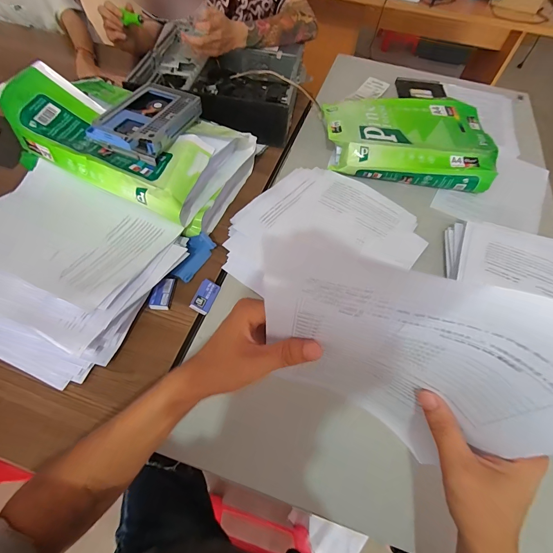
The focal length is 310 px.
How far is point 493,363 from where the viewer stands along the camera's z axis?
19.2 cm

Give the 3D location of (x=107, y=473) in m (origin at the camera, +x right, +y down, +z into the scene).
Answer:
(-0.155, 0.181, 0.288)

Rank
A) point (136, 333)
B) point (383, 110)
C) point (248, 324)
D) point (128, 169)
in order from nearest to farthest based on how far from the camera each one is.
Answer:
point (248, 324), point (136, 333), point (128, 169), point (383, 110)

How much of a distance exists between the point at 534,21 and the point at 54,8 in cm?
204.9

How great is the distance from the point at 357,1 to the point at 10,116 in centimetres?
171.8

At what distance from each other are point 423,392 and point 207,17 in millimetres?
824

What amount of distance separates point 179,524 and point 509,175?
98.4cm

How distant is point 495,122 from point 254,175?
730 mm

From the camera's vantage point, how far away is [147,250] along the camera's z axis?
0.50 m

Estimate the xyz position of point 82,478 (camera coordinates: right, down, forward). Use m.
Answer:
(-0.174, 0.181, 0.281)

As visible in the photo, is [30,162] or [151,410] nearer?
[151,410]

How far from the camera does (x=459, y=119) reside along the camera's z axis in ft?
2.46

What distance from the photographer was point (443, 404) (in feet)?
0.84

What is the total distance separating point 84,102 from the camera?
550 mm

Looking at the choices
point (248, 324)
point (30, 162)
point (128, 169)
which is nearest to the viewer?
point (248, 324)

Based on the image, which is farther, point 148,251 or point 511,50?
point 511,50

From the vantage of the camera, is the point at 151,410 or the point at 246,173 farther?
the point at 246,173

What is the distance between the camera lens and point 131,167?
51.6cm

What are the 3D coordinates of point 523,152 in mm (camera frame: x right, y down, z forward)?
(646, -326, 817)

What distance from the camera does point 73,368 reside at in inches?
16.50

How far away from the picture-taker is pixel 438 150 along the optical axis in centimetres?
67.3

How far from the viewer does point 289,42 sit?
863 mm

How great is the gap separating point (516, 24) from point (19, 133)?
7.049 ft
